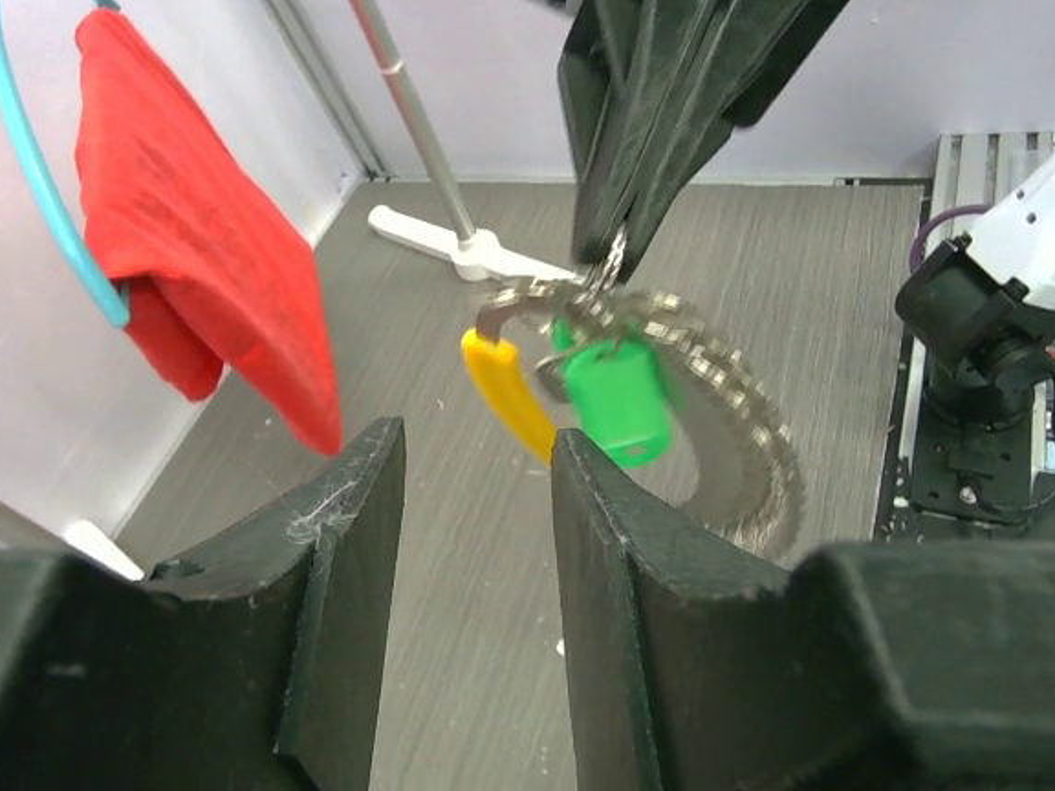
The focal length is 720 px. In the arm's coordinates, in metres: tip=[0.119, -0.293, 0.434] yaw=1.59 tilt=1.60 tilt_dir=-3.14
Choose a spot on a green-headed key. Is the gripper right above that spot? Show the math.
Green-headed key: at (614, 392)
Going straight down, the gripper lands: below the image
Offset right in the image ≈ 0.026 m
Offset up in the image ≈ 0.022 m
Image right, in the arm's axes = (cos(yaw), sin(yaw)) = (cos(1.59), sin(1.59)) = (-0.019, 1.000)
Image up, in the arm's axes = (-sin(yaw), cos(yaw)) = (-1.000, -0.019)
Move = offset right * image right + offset up * image up = 0.026 * (-0.019, 1.000) + 0.022 * (-1.000, -0.019) = (-0.022, 0.026) m
New position = tip + move = (0.119, -0.293) + (-0.022, 0.026) = (0.097, -0.267) m
Length of the move = sqrt((-0.022)^2 + 0.026^2) = 0.034 m
Lined up (within 0.02 m)? 0.034 >= 0.02, so no
